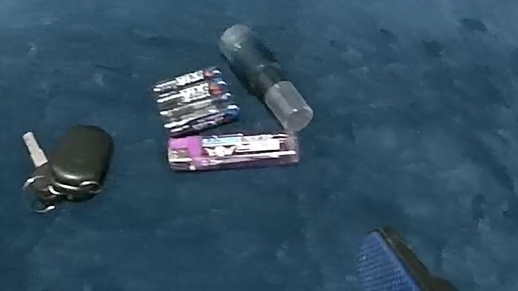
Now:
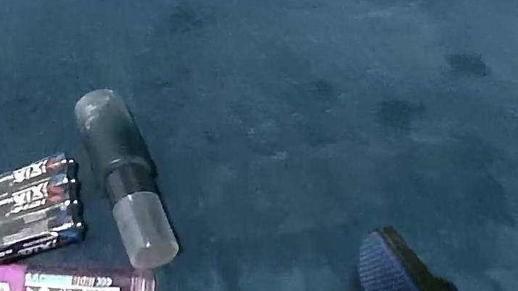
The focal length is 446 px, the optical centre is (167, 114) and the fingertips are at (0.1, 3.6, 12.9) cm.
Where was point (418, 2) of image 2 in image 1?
out of view
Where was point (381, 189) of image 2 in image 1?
[430, 88]
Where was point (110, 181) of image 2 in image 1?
[260, 78]
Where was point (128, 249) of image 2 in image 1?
[278, 117]
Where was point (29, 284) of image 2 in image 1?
[207, 145]
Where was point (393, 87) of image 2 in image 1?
[430, 34]
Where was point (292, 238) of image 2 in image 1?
[381, 111]
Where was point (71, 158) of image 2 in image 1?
[221, 71]
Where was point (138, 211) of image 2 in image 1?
[284, 92]
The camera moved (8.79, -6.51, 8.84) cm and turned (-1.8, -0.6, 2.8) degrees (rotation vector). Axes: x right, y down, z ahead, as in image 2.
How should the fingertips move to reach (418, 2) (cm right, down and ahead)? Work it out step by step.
Same point in image 1: out of view, so can't triangulate
Estimated depth ≈ 22.0 cm
Right of the camera ≈ 14.4 cm
Down from the camera ≈ -6.4 cm
Offset = (right, down, depth) − fingertips = (14.4, -6.4, 22.0) − (0.1, 3.6, 12.9) = (14.3, -10.0, 9.1) cm
Would the fingertips close on that exact spot? no
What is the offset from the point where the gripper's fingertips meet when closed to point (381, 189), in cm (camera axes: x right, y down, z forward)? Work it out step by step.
Same point in image 1: (430, 88)
Lens distortion: too large to triangulate
Estimated depth ≈ 16.8 cm
Right of the camera ≈ 8.9 cm
Down from the camera ≈ 3.1 cm
Offset = (right, down, depth) − fingertips = (8.9, 3.1, 16.8) − (0.1, 3.6, 12.9) = (8.8, -0.5, 3.9) cm
Would the fingertips close on that exact spot? no
